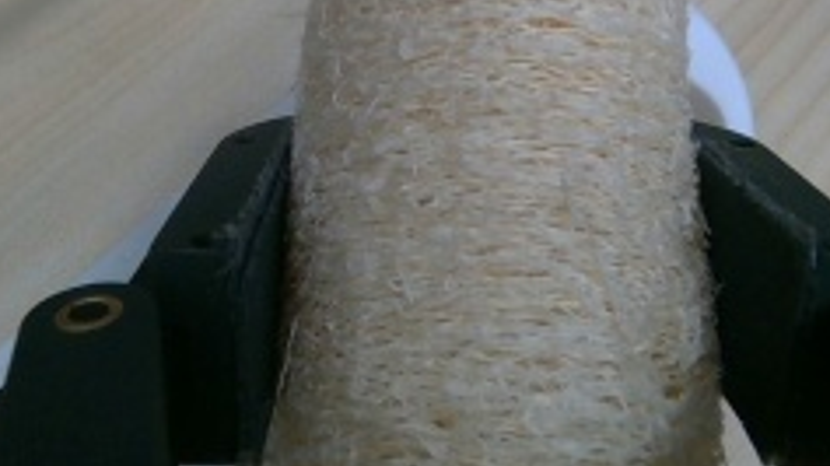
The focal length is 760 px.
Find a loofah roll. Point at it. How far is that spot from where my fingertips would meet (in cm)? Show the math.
Where the fingertips would meet: at (481, 180), depth: about 11.4 cm
Loofah roll: at (495, 418), depth: about 5.6 cm
Ahead = object depth - fingertip depth = 5.6 - 11.4 = -5.8 cm
Right of the fingertips: about -0.4 cm
Down from the fingertips: about 1.4 cm
Total distance = sqrt(ahead^2 + right^2 + down^2) = sqrt((-5.8)^2 + (-0.4)^2 + 1.4^2) = 6.0 cm
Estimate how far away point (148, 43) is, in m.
0.15
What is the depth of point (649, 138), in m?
0.07
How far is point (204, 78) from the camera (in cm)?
14.4
